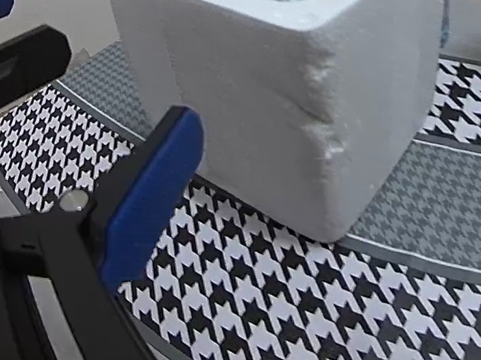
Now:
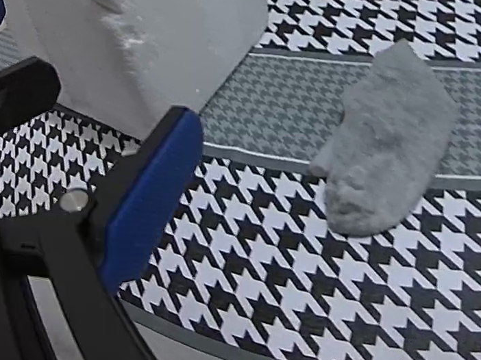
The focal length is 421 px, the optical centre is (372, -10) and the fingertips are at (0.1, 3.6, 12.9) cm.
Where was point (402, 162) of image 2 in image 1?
out of view
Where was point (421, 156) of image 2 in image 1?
out of view
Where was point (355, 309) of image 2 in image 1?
out of view
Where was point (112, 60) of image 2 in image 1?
[304, 166]
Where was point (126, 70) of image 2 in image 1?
[318, 178]
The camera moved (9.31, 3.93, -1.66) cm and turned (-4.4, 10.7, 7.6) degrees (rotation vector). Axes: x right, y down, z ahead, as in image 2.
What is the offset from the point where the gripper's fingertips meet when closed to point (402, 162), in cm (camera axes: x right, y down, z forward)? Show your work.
In image 1: out of view, so can't triangulate
Estimated depth ≈ 23.7 cm
Right of the camera ≈ 1.8 cm
Down from the camera ≈ 10.3 cm
Offset = (right, down, depth) − fingertips = (1.8, 10.3, 23.7) − (0.1, 3.6, 12.9) = (1.7, 6.7, 10.8) cm
Between the fingers? no
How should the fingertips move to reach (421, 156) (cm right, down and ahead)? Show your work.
In image 1: out of view, so can't triangulate
Estimated depth ≈ 23.6 cm
Right of the camera ≈ 2.9 cm
Down from the camera ≈ 9.9 cm
Offset = (right, down, depth) − fingertips = (2.9, 9.9, 23.6) − (0.1, 3.6, 12.9) = (2.8, 6.3, 10.7) cm
Between the fingers? no
